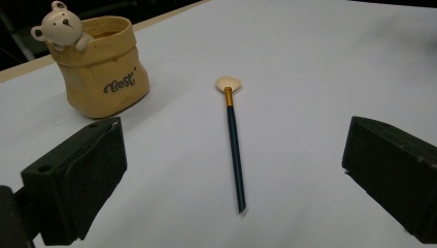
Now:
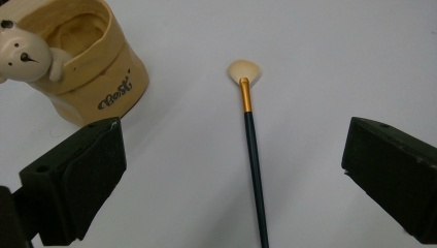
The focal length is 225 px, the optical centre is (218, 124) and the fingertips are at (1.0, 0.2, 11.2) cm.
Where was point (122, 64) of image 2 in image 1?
[130, 60]
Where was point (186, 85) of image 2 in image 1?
[179, 93]
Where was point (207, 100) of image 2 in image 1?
[196, 102]
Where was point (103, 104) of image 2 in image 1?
[108, 89]
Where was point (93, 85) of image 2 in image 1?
[105, 67]
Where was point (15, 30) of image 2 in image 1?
[65, 10]
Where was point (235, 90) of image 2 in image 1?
[220, 97]
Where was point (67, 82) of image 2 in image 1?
[87, 55]
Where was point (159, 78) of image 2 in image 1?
[157, 88]
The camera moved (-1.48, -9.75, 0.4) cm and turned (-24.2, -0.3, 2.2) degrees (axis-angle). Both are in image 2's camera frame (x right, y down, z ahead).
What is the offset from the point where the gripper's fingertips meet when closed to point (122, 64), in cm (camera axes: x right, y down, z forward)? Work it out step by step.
In image 1: (130, 60)
Lens distortion: small
Without the rotation = (130, 60) rotated by (24.2, 0.3, -2.2) degrees = (104, -60)
Disparity in y = -60 - 64 = -124 px
Pixels from centre = -60 - 124 = -184 px
Depth = (focal length * move down - pixels from centre * move ahead) / disparity = (225 * (-9.75) - (-184) * 0.4) / (-124) = (-2193.75 - (-73.6)) / (-124) = -2120.15 / (-124) = 17.1 cm
Right of the camera = (x - centre x) * depth / focal length = (122 - 218) * 17.1 / 225 = -7.3 cm
Down from the camera = (y - centre y) * depth / focal length = (64 - 124) * 17.1 / 225 = -4.6 cm
Offset = (right, down, depth) - fingertips = (-7.3, -4.6, 17.1) - (1.0, 0.2, 11.2) = (-8.3, -4.8, 5.9) cm
Between the fingers? no
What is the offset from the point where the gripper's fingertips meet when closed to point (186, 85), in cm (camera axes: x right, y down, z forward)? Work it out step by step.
In image 1: (179, 93)
Lens distortion: small
Without the rotation = (179, 93) rotated by (24.2, 0.3, -2.2) degrees = (170, -15)
Disparity in y = -15 - 85 = -100 px
Pixels from centre = -15 - 124 = -139 px
Depth = (focal length * move down - pixels from centre * move ahead) / disparity = (225 * (-9.75) - (-139) * 0.4) / (-100) = (-2193.75 - (-55.6)) / (-100) = -2138.15 / (-100) = 21.4 cm
Right of the camera = (x - centre x) * depth / focal length = (186 - 218) * 21.4 / 225 = -3.0 cm
Down from the camera = (y - centre y) * depth / focal length = (85 - 124) * 21.4 / 225 = -3.7 cm
Offset = (right, down, depth) - fingertips = (-3.0, -3.7, 21.4) - (1.0, 0.2, 11.2) = (-4.0, -3.9, 10.2) cm
Between the fingers? no
